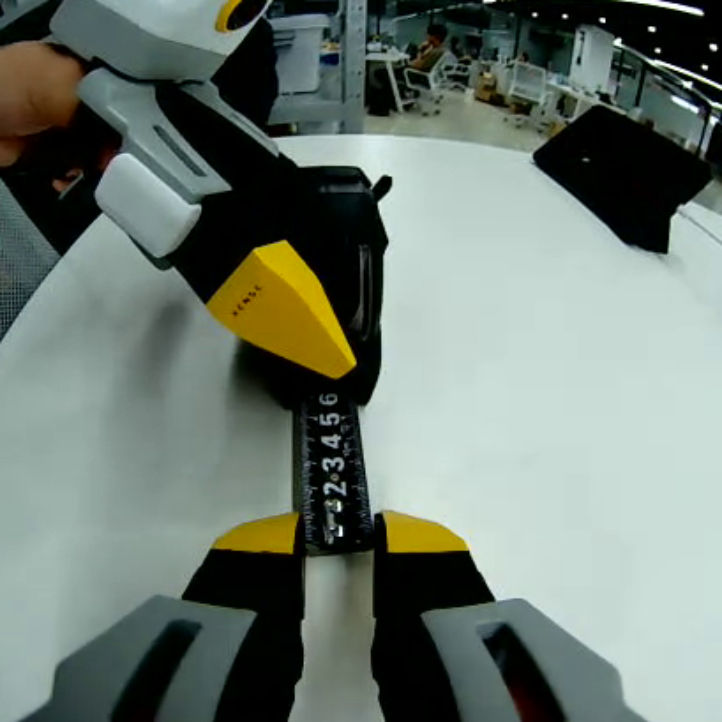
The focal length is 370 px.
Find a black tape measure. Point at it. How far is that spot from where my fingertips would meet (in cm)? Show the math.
Where the fingertips would meet: pixel (351, 500), depth ~ 12.5 cm
Black tape measure: pixel (330, 481), depth ~ 11.7 cm
Ahead = object depth - fingertip depth = 11.7 - 12.5 = -0.8 cm
Right of the fingertips ~ -0.7 cm
Down from the fingertips ~ -1.1 cm
Distance = sqrt(ahead**2 + right**2 + down**2) = sqrt((-0.8)**2 + (-0.7)**2 + (-1.1)**2) = 1.5 cm
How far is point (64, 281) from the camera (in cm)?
24.1
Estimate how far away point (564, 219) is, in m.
0.320
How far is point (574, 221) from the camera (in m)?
0.320
